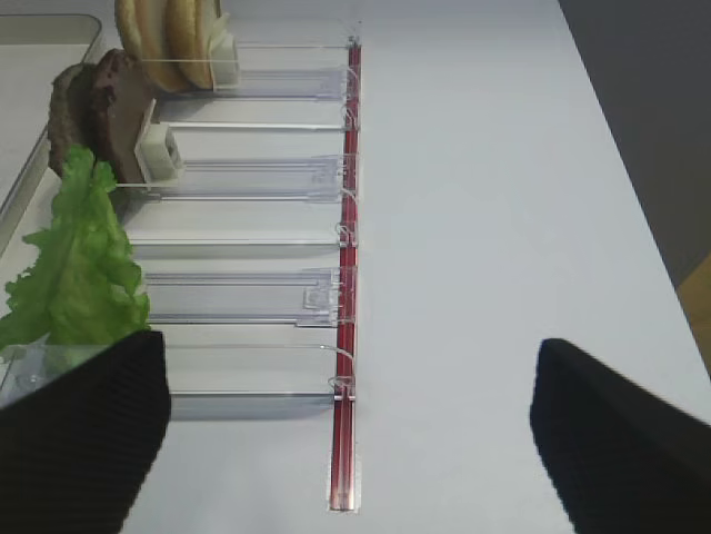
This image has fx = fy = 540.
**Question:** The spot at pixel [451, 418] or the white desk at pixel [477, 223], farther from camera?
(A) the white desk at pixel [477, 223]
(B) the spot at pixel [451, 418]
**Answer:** A

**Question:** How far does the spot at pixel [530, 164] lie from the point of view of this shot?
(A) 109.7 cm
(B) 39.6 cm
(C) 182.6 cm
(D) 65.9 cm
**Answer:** B

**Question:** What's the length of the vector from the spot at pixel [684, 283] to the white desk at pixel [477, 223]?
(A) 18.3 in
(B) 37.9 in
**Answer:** B

